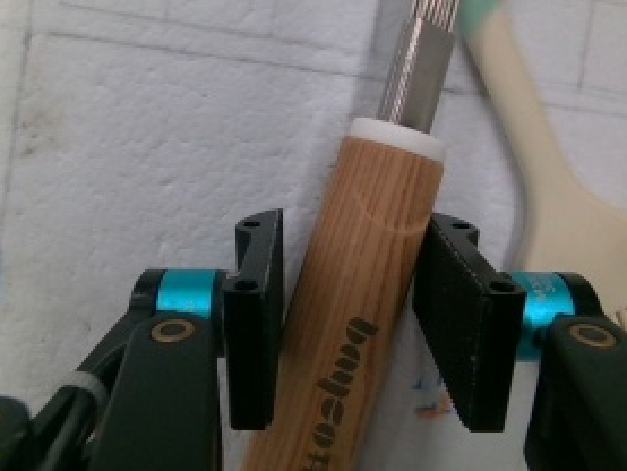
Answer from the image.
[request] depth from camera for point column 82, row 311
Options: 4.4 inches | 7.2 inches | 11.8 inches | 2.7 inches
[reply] 4.4 inches
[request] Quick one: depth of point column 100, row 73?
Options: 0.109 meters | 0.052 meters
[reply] 0.109 meters
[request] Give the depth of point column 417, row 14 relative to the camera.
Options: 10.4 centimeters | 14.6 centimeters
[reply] 10.4 centimeters
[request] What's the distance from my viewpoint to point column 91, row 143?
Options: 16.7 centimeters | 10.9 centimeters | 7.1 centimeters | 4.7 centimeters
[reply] 10.9 centimeters
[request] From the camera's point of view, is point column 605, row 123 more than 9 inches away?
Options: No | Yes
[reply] No
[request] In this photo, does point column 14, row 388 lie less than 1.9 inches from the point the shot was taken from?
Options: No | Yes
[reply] No
